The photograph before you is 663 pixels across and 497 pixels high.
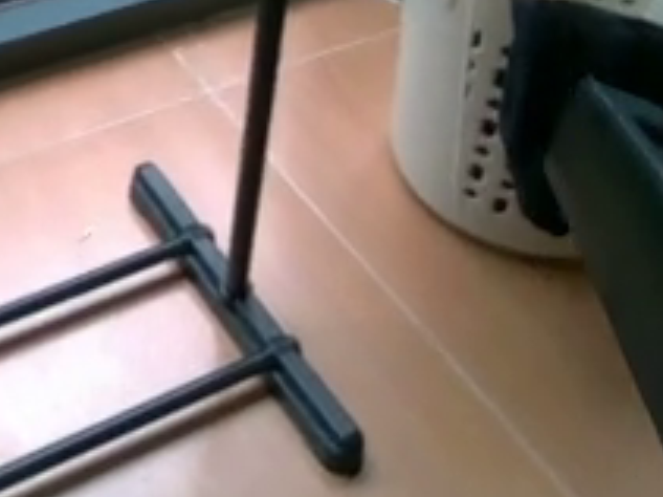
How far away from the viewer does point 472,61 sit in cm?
103.1

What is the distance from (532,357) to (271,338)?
0.828ft

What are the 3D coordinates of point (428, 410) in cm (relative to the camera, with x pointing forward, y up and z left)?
(99.4, -14.6, -8.2)

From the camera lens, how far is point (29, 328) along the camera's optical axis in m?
1.006

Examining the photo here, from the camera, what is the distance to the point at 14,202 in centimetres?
111.9

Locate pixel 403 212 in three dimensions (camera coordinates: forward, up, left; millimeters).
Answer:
(1236, 44, -77)

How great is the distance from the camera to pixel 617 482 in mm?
942

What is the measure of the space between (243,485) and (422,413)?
18.7cm

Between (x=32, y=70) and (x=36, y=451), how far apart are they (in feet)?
1.919

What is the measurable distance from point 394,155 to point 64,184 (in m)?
0.394

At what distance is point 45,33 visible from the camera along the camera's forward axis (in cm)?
122.3

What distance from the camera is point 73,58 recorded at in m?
1.307

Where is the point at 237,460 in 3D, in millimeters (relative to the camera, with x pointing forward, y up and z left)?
(927, -187, 87)

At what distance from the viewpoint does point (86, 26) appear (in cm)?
125.9

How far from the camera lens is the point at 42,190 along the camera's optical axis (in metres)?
1.139

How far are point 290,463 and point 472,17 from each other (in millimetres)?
446

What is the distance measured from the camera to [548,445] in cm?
97.3
